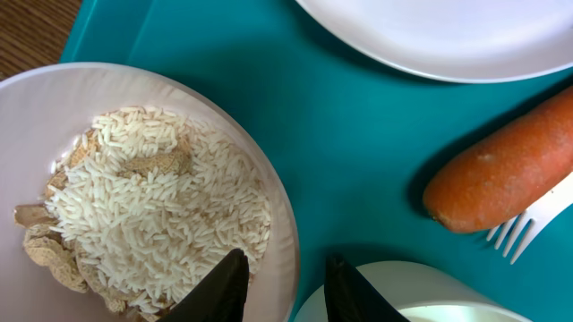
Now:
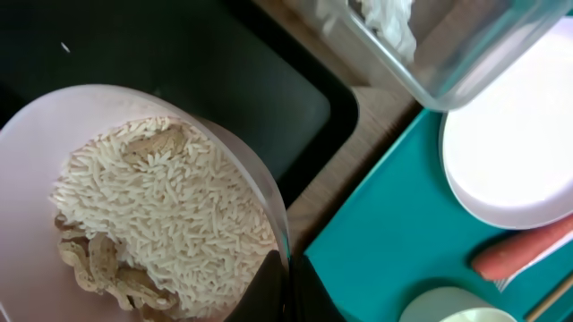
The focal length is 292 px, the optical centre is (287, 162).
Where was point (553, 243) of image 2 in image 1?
out of view
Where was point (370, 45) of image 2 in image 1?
out of view
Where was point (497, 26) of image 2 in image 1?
out of view
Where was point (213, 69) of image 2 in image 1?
out of view
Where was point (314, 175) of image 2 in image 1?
out of view
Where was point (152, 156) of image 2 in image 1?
moved
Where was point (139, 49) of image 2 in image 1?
out of view
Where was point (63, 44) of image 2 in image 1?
out of view
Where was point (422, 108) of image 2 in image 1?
out of view
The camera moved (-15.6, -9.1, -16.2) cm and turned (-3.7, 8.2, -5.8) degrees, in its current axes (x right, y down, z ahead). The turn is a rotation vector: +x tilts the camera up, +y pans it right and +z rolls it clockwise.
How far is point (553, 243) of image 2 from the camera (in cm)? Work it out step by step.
Same point in image 1: out of view, so can't triangulate
Estimated depth ≈ 28.7 cm
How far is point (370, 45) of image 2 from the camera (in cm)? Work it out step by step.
Same point in image 1: out of view, so can't triangulate
Estimated depth ≈ 15.5 cm
